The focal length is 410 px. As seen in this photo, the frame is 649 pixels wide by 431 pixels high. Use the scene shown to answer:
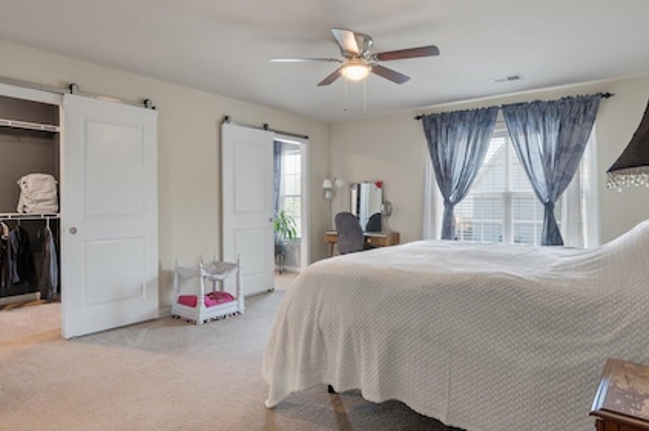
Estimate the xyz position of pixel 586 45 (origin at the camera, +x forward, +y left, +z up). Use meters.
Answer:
(3.30, -2.18, 1.40)

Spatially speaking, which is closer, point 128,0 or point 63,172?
point 128,0

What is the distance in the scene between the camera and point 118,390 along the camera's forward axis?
2.61 meters

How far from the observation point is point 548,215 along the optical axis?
4479 mm

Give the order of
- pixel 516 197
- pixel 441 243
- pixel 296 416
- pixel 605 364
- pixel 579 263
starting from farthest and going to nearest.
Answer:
pixel 516 197 > pixel 441 243 > pixel 296 416 > pixel 579 263 > pixel 605 364

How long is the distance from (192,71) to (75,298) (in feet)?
7.79

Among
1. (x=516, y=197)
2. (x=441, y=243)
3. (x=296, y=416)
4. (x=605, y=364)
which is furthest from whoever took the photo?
(x=516, y=197)

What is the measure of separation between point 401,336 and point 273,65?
2.88 m

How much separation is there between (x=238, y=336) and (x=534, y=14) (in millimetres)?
3457

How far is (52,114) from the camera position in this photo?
18.0 feet

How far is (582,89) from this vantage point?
4.37 metres

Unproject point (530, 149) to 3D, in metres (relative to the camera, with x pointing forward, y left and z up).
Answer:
(4.61, -2.39, 0.76)

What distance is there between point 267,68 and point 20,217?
3.58m

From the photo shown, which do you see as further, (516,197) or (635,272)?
(516,197)

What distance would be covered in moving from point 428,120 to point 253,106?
90.2 inches

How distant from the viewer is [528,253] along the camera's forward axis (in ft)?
8.53

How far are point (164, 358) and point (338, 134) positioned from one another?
14.0 feet

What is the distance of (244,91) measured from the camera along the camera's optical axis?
4715mm

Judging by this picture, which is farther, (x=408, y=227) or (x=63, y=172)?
(x=408, y=227)

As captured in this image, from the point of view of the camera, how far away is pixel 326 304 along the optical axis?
86.1 inches

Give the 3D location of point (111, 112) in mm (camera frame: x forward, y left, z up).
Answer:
(3964, 2008, 969)

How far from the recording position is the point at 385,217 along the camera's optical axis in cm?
582

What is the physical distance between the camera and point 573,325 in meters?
1.52
